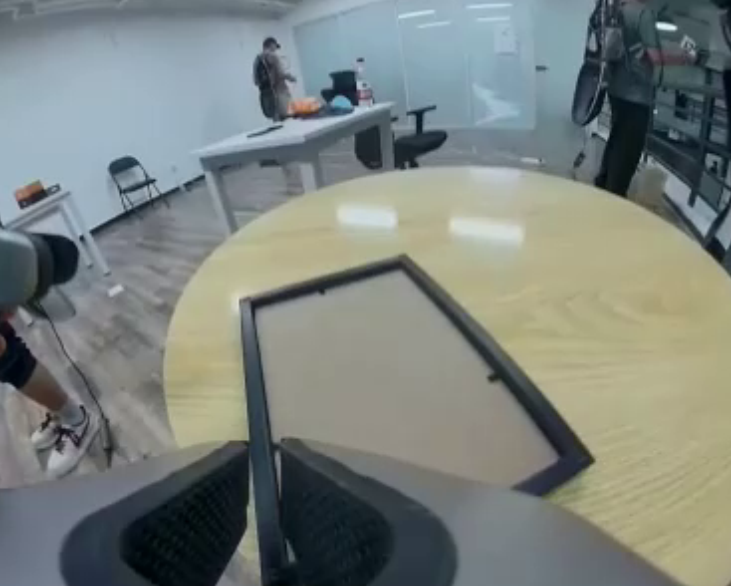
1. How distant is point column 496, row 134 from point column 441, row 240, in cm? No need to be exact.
~534cm
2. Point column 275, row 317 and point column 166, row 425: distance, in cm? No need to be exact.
~102cm
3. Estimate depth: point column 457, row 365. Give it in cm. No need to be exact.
~20cm
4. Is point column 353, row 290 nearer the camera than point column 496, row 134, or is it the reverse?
point column 353, row 290
